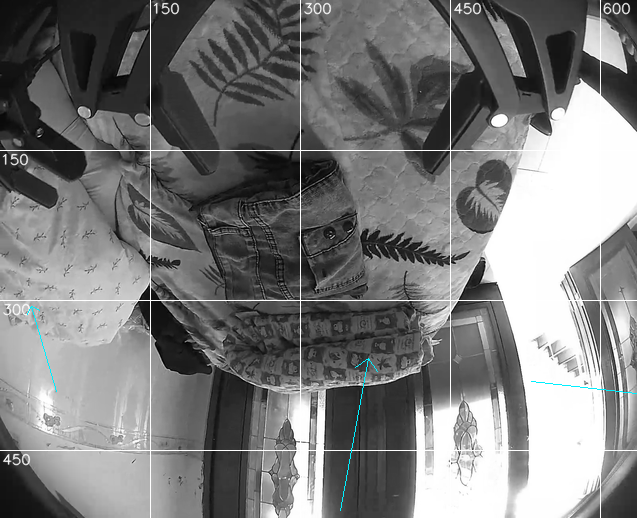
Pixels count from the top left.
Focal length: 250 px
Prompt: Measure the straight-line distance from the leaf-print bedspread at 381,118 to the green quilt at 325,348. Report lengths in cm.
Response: 42.1 cm

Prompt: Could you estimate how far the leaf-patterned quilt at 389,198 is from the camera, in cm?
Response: 30.0 cm

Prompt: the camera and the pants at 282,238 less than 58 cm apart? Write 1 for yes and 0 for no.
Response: 1

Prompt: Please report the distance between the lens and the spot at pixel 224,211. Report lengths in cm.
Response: 28.7 cm

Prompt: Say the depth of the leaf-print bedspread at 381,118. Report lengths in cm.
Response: 22.5 cm

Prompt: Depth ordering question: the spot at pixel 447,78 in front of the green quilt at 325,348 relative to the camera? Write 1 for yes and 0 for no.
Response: 1

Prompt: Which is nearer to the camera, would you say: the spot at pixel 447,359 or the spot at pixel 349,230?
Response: The spot at pixel 349,230

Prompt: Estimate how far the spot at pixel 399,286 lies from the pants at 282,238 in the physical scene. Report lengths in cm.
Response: 25.3 cm

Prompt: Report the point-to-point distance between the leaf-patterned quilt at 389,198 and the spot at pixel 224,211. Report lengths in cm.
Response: 20.8 cm

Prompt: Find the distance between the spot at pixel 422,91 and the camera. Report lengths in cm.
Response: 19.6 cm

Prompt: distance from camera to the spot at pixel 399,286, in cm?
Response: 43.9 cm

